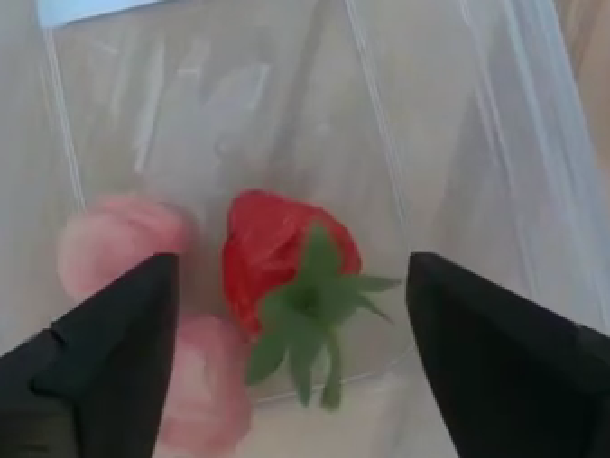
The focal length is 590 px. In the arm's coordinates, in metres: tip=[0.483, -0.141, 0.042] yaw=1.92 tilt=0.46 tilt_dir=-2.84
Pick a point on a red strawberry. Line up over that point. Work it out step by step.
Red strawberry: pixel (280, 271)
Going straight down, the gripper lands at: (287, 277)
Gap right in the picture: about -0.002 m
Gap up in the picture: about 0.002 m
Picture right, in the arm's axes = (cos(yaw), sin(yaw)) = (cos(1.92), sin(1.92)) = (-0.342, 0.940)
Picture up, in the arm's axes = (-sin(yaw), cos(yaw)) = (-0.940, -0.342)
Move = gap right * picture right + gap up * picture up = -0.002 * (-0.342, 0.940) + 0.002 * (-0.940, -0.342) = (-0.001, -0.003) m
Target = tip + move = (0.483, -0.141) + (-0.001, -0.003) = (0.482, -0.144) m
Length of the move = sqrt((-0.001)^2 + (-0.003)^2) = 0.003 m
Lined up already (within 0.02 m)? 0.003 < 0.02, so yes
